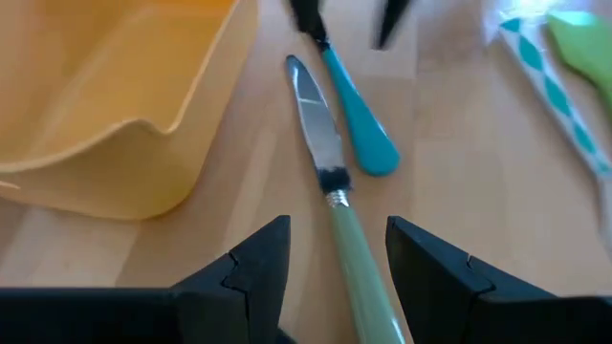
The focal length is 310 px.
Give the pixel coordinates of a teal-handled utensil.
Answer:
[359, 115]

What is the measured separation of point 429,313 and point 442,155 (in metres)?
0.12

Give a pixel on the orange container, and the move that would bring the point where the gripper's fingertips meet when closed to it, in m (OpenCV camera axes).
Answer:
[116,96], offset (-0.144, -0.074, 0.104)

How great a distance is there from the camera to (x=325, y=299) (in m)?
0.14

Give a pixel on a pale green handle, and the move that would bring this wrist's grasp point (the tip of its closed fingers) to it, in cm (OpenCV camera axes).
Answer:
[360,278], offset (1.4, 2.8, 3.2)

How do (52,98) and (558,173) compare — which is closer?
(558,173)

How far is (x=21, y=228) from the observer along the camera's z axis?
0.17 meters

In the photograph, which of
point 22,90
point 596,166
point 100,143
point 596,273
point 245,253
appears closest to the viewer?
point 245,253

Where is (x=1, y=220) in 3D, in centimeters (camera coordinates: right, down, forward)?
(-17.3, 2.6, 17.3)

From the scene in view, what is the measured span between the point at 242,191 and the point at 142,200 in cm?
5.0

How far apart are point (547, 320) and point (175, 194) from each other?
15.4 cm

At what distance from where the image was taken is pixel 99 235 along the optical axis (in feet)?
0.54

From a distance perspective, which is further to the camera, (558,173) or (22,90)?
(22,90)

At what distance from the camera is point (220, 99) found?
0.598ft

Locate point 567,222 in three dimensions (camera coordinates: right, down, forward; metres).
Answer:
(0.128, 0.023, 0.151)

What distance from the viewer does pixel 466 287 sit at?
0.199ft

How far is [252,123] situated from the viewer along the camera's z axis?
196 millimetres

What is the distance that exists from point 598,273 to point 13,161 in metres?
0.31

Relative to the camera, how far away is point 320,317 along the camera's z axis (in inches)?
5.45

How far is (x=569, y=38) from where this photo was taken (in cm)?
20.8

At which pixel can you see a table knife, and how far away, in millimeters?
(317, 135), 186 millimeters
